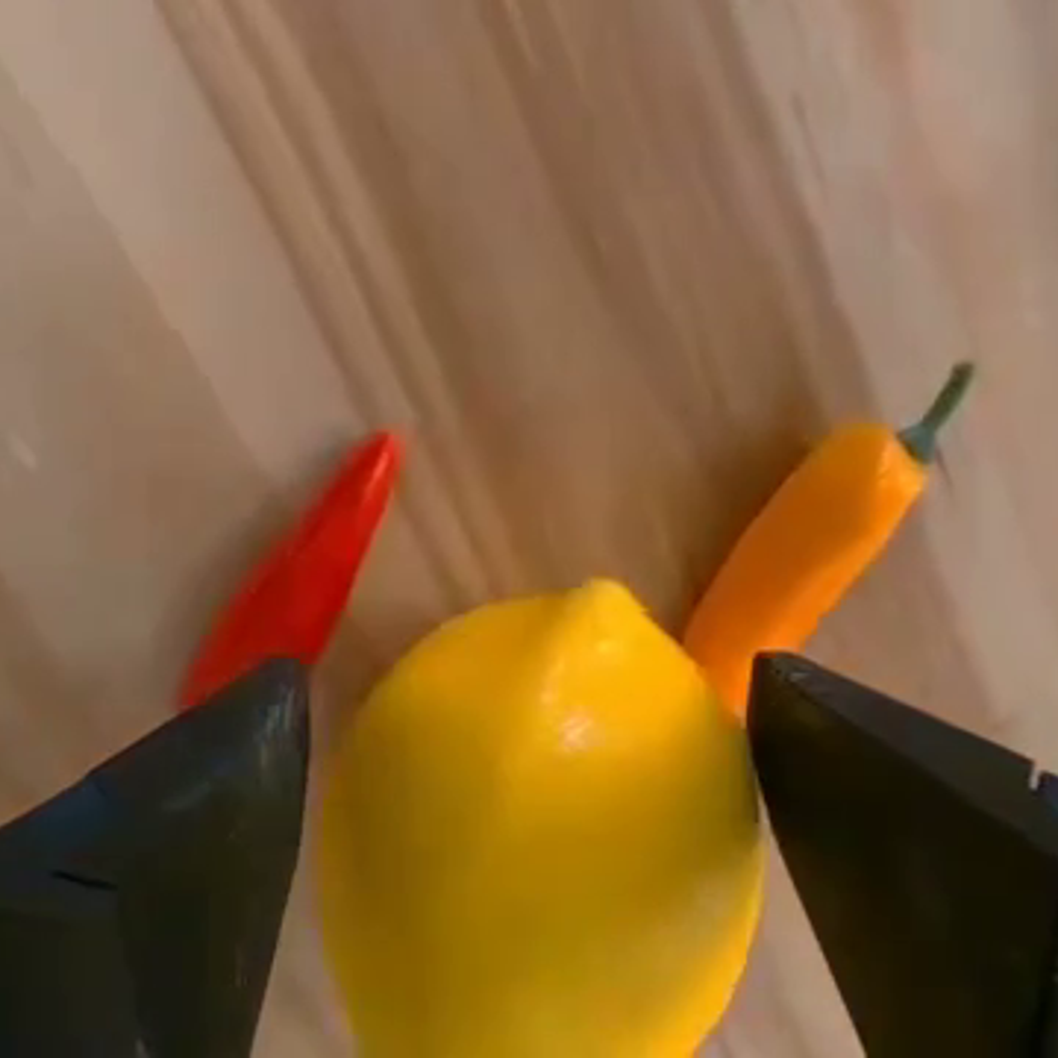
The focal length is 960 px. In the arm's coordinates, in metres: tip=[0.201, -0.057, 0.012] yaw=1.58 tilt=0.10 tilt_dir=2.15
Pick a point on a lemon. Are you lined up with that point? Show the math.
Lemon: pixel (536, 809)
Spot straight below the gripper: (550, 694)
Gap right in the picture ≈ -0.004 m
Gap up in the picture ≈ -0.004 m
Picture right, in the arm's axes = (cos(yaw), sin(yaw)) = (cos(1.58), sin(1.58)) = (-0.009, 1.000)
Picture up, in the arm's axes = (-sin(yaw), cos(yaw)) = (-1.000, -0.009)
Move = gap right × picture right + gap up × picture up = -0.004 × (-0.009, 1.000) + (-0.004) × (-1.000, -0.009) = (0.004, -0.004) m
Goal = tip + move = (0.201, -0.057) + (0.004, -0.004) = (0.205, -0.061) m
Length of the move = √(0.004² + (-0.004)²) = 0.006 m
Lined up (within 0.02 m)? 0.006 < 0.02, so yes
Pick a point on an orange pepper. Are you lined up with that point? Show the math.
Orange pepper: pixel (812, 545)
Spot straight below the gripper: (550, 694)
Gap right in the picture ≈ 0.036 m
Gap up in the picture ≈ 0.013 m
Picture right, in the arm's axes = (cos(yaw), sin(yaw)) = (cos(1.58), sin(1.58)) = (-0.009, 1.000)
Picture up, in the arm's axes = (-sin(yaw), cos(yaw)) = (-1.000, -0.009)
Move = gap right × picture right + gap up × picture up = 0.036 × (-0.009, 1.000) + 0.013 × (-1.000, -0.009) = (-0.013, 0.036) m
Goal = tip + move = (0.201, -0.057) + (-0.013, 0.036) = (0.188, -0.021) m
Length of the move = √((-0.013)² + 0.036²) = 0.038 m
Lined up (within 0.02 m)? 0.038 ≥ 0.02, so no
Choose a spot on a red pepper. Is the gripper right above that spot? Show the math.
Red pepper: pixel (295, 574)
Spot straight below the gripper: (550, 694)
Gap right in the picture ≈ -0.029 m
Gap up in the picture ≈ 0.009 m
Picture right, in the arm's axes = (cos(yaw), sin(yaw)) = (cos(1.58), sin(1.58)) = (-0.009, 1.000)
Picture up, in the arm's axes = (-sin(yaw), cos(yaw)) = (-1.000, -0.009)
Move = gap right × picture right + gap up × picture up = -0.029 × (-0.009, 1.000) + 0.009 × (-1.000, -0.009) = (-0.009, -0.029) m
Goal = tip + move = (0.201, -0.057) + (-0.009, -0.029) = (0.192, -0.086) m
Length of the move = √((-0.009)² + (-0.029)²) = 0.030 m
Lined up (within 0.02 m)? 0.030 ≥ 0.02, so no
